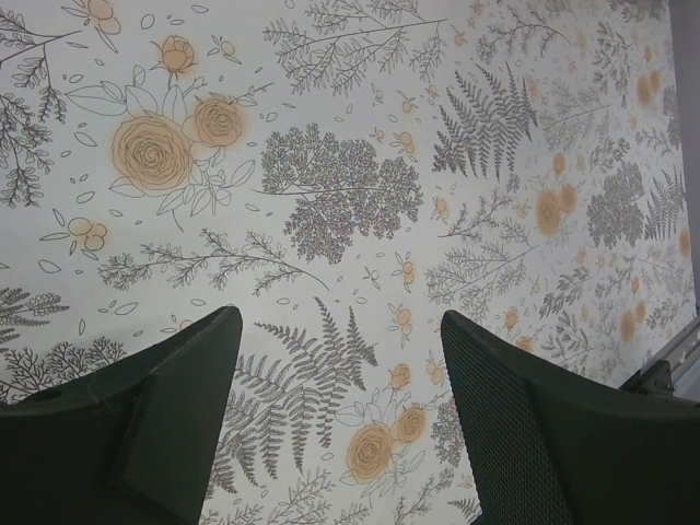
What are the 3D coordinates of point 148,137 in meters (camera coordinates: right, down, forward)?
(-0.100, -0.067, 0.220)

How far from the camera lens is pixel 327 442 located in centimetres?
28.2

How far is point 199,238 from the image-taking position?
0.235 metres

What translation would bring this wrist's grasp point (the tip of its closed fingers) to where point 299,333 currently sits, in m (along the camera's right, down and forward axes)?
(-0.025, 0.024, 0.120)

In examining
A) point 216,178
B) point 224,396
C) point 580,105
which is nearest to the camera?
point 224,396

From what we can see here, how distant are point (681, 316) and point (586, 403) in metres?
0.725

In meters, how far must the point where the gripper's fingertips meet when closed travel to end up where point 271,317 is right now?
0.118

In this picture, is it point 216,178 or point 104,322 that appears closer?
point 104,322

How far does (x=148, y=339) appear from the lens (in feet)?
0.724

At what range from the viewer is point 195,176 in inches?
9.18

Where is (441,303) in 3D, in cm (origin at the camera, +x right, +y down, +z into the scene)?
(7.9, 2.9, 34.1)

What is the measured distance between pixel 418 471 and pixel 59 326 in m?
0.264

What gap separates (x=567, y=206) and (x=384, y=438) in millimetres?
309

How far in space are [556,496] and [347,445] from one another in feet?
0.781

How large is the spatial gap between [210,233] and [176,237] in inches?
0.72

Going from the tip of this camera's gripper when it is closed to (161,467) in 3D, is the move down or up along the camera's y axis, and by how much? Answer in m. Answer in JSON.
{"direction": "down", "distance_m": 0.023}

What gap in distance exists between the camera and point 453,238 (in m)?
0.348

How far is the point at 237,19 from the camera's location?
0.246m

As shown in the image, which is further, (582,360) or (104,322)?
(582,360)

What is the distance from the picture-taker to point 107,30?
20.9 cm

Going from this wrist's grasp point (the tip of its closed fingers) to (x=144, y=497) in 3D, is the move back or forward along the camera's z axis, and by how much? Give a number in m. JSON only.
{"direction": "back", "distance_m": 0.069}

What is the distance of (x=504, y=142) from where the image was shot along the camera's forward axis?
1.262 ft

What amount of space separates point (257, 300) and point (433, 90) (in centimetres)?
21.5

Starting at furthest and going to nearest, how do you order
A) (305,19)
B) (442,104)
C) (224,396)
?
(442,104) → (305,19) → (224,396)

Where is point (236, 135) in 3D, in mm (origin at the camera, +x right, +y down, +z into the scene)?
(-60, -76, 247)

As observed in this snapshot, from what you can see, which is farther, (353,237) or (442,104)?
(442,104)

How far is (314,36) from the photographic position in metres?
0.275
